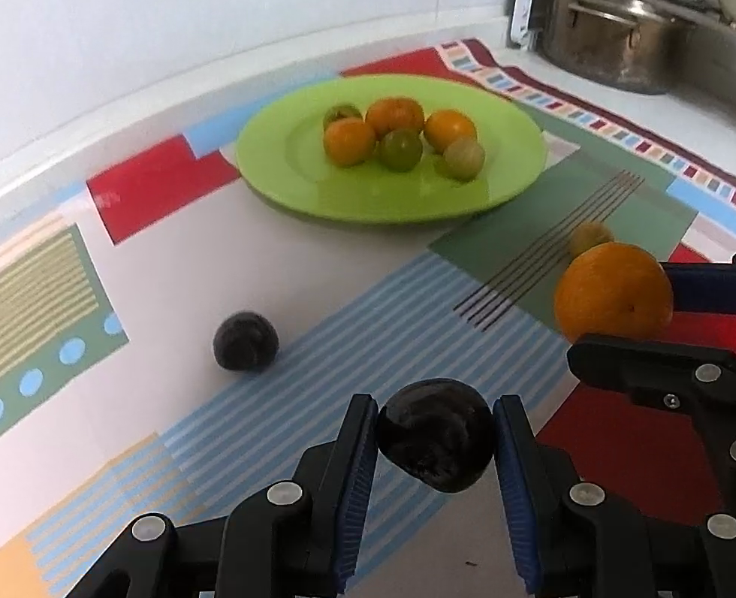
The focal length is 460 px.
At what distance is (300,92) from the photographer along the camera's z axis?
36.3 centimetres

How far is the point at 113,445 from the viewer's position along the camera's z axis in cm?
17.5

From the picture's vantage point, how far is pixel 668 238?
255mm

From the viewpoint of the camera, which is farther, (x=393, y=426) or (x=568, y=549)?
(x=393, y=426)

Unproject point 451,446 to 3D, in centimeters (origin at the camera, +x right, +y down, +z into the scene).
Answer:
(1.9, 3.5, 10.4)

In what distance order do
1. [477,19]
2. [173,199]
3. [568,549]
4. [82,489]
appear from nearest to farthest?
[568,549]
[82,489]
[173,199]
[477,19]

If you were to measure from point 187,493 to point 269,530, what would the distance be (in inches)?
4.44

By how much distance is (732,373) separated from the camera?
0.09 m

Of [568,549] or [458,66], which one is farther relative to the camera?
[458,66]

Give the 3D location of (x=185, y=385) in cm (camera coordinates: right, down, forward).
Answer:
(-8.4, 3.9, 19.6)

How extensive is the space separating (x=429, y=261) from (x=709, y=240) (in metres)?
0.20

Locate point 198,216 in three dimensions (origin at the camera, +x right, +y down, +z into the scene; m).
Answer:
(-0.110, -0.052, 0.281)

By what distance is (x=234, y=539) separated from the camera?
67 millimetres

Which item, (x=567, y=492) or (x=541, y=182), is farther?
(x=541, y=182)

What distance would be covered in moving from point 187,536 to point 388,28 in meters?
0.47

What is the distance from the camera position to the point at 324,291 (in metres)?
0.23

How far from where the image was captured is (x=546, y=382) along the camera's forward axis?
0.19 meters

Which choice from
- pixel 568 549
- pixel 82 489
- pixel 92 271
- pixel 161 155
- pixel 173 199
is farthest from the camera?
pixel 161 155

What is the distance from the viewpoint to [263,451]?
0.17 m

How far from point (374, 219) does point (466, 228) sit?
59 millimetres

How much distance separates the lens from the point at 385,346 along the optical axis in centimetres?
20.7

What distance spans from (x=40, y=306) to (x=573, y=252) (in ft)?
1.03

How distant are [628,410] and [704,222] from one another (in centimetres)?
19.0
